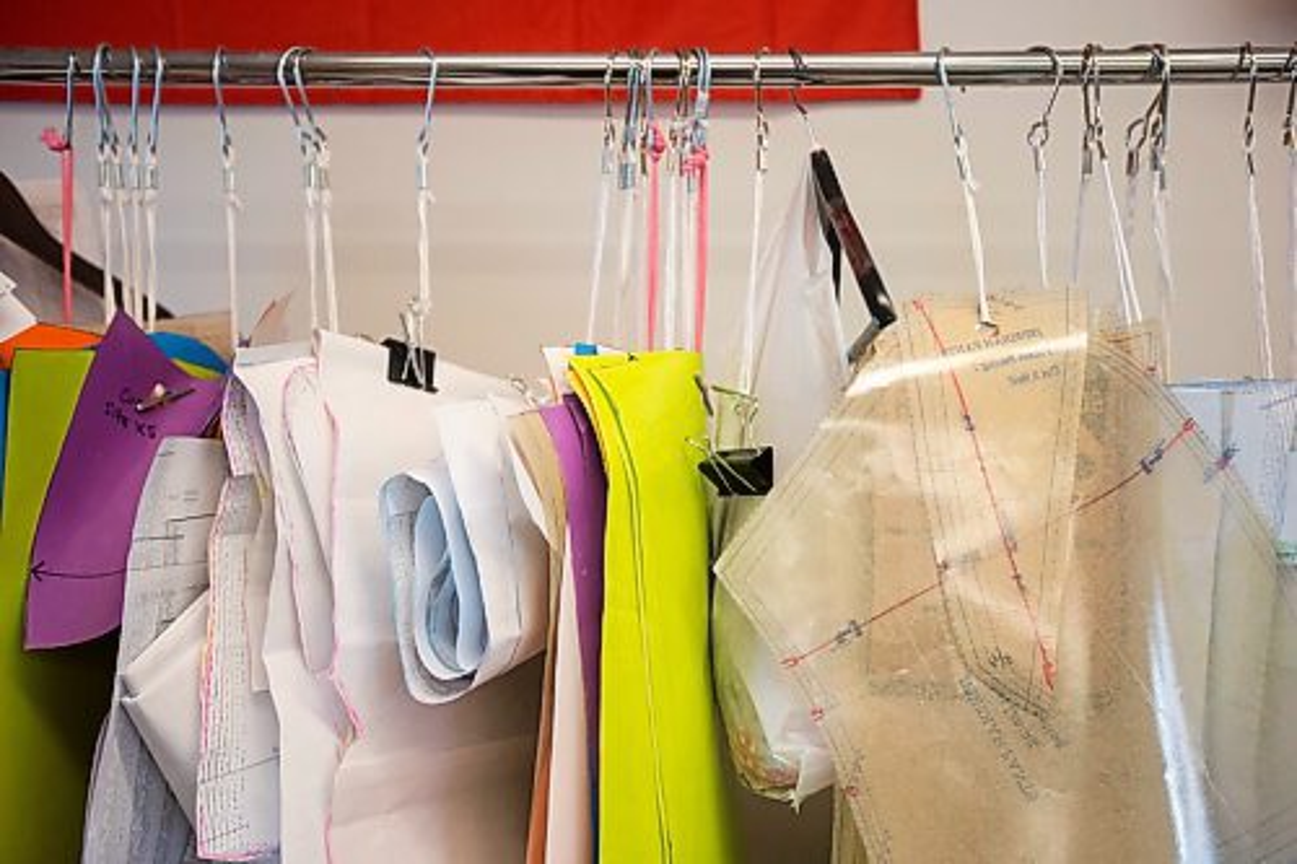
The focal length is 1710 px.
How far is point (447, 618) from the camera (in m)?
1.067
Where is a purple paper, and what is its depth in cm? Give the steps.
Position in the image: (584, 543)
Opposite edges: (571, 395), (595, 779)
Span in the image = √((595 − 571)² + (779 − 395)²) = 385 px
Real span ≈ 23.7 cm
Distance from the camera = focal length × real span ÷ span in the image = 1710 × 23.7 ÷ 385 = 105.3 cm
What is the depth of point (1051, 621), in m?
1.030
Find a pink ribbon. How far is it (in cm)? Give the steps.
Position in the image: (654, 224)
Opposite edges: (652, 348), (654, 120)
Span in the image = √((654 − 652)² + (348 − 120)²) = 228 px
Real span ≈ 16.4 cm
Distance from the camera = focal length × real span ÷ span in the image = 1710 × 16.4 ÷ 228 = 123.0 cm
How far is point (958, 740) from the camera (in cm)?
102.6
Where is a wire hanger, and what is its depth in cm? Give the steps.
Position in the image: (756, 229)
Opposite edges: (748, 393), (763, 48)
Span in the image = √((763 − 748)² + (393 − 48)²) = 345 px
Real span ≈ 23.8 cm
Distance from the camera = focal length × real span ÷ span in the image = 1710 × 23.8 ÷ 345 = 118.0 cm
